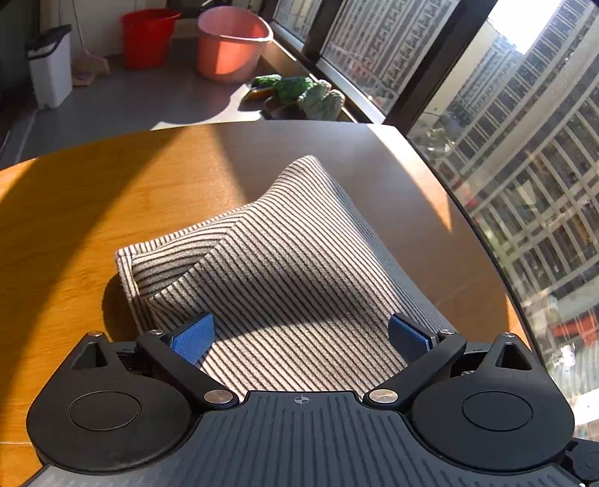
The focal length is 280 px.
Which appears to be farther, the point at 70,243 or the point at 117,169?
the point at 117,169

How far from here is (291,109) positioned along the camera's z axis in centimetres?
114.7

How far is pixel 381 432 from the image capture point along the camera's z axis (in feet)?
0.163

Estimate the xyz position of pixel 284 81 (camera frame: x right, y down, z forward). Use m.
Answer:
(-0.072, -0.730, 1.077)

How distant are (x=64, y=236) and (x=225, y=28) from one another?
1.643 m

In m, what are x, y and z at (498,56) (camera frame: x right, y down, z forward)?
(0.586, -0.566, 0.526)

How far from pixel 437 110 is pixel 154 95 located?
120.0 cm

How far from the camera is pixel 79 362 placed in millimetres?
65

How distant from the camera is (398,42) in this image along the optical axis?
805 millimetres

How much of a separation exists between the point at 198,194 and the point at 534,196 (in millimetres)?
867

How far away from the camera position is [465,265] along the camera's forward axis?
0.284 metres

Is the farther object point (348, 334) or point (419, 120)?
point (419, 120)

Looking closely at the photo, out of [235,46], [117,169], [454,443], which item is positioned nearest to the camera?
[454,443]

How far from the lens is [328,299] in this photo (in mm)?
159

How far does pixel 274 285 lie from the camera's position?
0.511 feet

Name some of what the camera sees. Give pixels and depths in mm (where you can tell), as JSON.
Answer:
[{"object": "red bucket", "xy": [148, 38], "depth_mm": 975}, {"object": "white bin", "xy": [51, 71]}, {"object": "pink basin", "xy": [230, 43], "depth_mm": 1022}, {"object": "grey floor", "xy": [142, 100], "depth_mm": 998}]

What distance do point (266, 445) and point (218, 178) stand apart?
0.222 meters

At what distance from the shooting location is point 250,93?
114.3 cm
